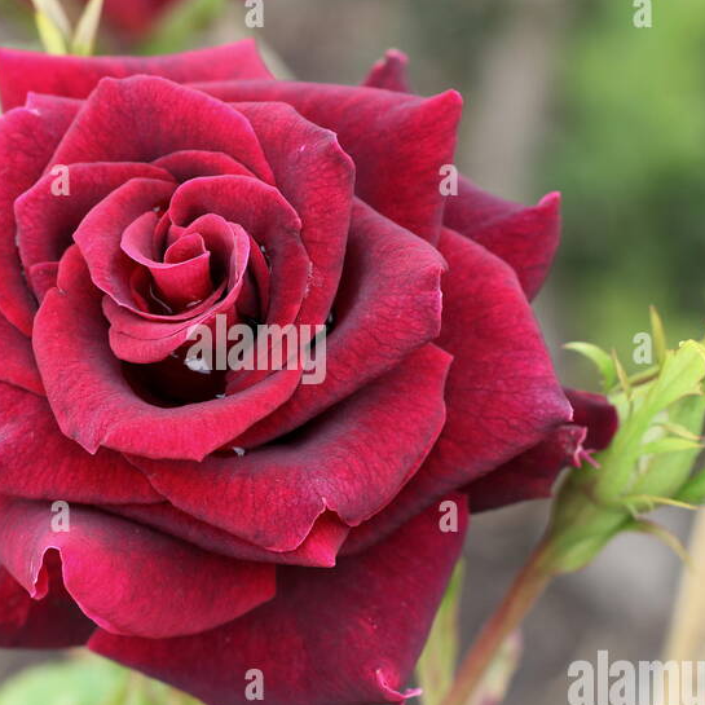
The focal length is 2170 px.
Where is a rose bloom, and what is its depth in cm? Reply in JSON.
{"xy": [197, 446], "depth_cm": 25.9}
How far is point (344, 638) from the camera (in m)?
0.27
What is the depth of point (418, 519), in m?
0.28
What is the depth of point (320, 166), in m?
0.27
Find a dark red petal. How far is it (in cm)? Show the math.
Position in the image: (317, 635)
Edge pixels: (109, 657), (450, 574)
Size in the image = √((450 - 109)² + (657 - 574)²) = 351 px
Actual size ≈ 4.4 cm
Depth = focal length · actual size / size in the image = 2170 · 4.4 / 351 = 27.2 cm
